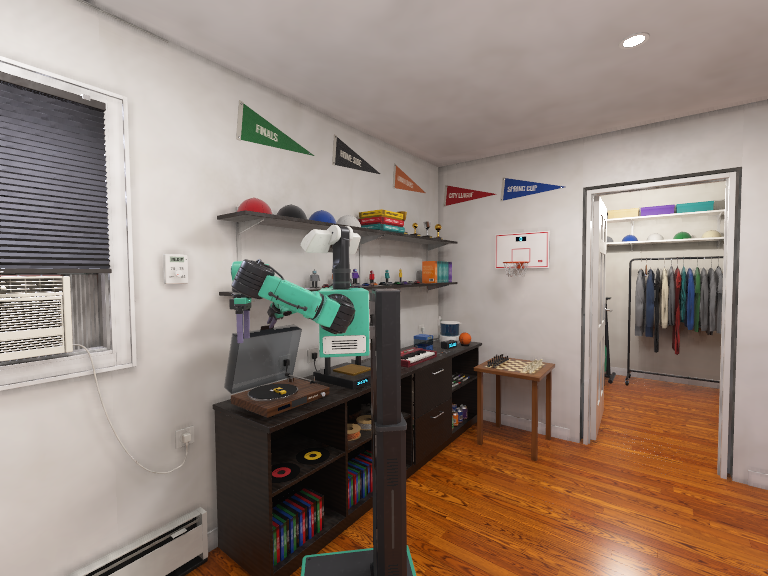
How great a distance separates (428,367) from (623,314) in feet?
11.976

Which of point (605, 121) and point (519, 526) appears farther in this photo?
point (605, 121)

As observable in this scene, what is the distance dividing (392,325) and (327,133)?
1.719m

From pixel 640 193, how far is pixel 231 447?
535.9cm

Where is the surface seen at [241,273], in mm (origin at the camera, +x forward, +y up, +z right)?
(945, 38, -371)

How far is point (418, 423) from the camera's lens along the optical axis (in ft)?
8.212

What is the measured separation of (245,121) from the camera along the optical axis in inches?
76.35

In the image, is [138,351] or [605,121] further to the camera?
[605,121]

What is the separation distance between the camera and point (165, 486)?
1.657 m

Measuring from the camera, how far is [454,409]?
3295 millimetres

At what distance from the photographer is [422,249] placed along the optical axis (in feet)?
11.191

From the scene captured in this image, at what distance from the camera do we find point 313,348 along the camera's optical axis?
92.66 inches

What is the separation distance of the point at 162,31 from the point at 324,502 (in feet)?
8.071

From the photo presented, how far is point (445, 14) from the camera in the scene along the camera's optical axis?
1.483 m

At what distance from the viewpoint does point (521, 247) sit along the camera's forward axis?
10.321 feet

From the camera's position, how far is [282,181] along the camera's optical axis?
2.138 m

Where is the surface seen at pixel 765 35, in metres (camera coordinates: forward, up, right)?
(1.631, 1.134, 1.713)

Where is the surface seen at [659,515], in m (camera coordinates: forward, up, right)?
(2.063, -1.292, 1.565)

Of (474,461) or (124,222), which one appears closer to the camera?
(124,222)

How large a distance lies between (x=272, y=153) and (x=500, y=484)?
2.506m

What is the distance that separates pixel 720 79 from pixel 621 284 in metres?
3.301

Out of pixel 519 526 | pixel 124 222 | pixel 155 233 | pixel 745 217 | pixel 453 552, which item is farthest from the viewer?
pixel 745 217

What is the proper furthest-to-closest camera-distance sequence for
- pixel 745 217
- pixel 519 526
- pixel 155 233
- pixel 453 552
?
pixel 745 217
pixel 519 526
pixel 453 552
pixel 155 233
